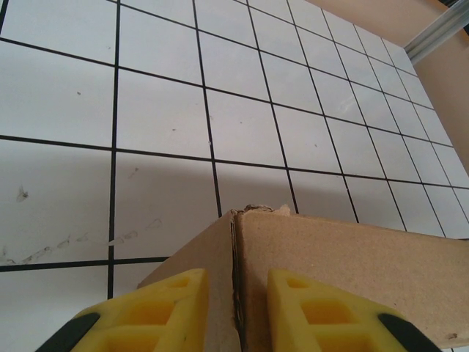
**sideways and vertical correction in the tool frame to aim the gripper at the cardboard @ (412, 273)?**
8.1 centimetres to the right and 2.6 centimetres down

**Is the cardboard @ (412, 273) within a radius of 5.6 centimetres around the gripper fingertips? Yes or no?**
no

